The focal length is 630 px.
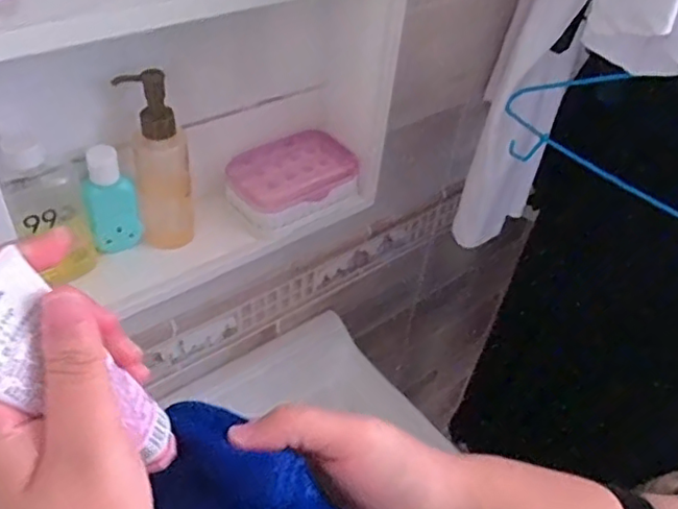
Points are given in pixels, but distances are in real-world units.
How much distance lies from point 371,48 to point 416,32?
0.27 m

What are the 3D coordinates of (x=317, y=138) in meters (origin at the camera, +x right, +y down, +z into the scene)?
(-0.021, -0.116, 0.633)

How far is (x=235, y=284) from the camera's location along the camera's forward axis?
30.12 inches

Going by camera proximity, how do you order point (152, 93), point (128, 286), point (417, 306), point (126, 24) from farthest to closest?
point (417, 306), point (128, 286), point (152, 93), point (126, 24)

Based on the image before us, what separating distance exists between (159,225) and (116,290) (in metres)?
0.07

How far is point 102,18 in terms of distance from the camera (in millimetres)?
412

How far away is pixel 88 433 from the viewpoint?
0.720 feet

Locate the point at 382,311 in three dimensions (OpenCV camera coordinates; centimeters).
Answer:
(8.2, 10.8, 120.5)

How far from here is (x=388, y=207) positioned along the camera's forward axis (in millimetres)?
900

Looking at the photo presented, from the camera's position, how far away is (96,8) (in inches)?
16.29

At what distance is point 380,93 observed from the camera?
568 millimetres

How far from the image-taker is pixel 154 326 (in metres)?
0.70

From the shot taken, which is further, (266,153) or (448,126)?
(448,126)

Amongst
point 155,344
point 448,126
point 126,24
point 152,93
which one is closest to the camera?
point 126,24

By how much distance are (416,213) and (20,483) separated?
0.77 metres

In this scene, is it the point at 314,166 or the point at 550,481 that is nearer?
the point at 550,481

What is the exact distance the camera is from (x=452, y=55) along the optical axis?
799mm

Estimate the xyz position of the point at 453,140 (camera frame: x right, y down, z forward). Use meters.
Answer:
(0.156, -0.156, 0.867)

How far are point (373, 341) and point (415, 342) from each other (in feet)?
0.26

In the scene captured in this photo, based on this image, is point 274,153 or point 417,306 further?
point 417,306

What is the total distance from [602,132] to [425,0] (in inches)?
11.04

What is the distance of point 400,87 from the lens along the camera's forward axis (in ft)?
2.74

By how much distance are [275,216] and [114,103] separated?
0.561 feet
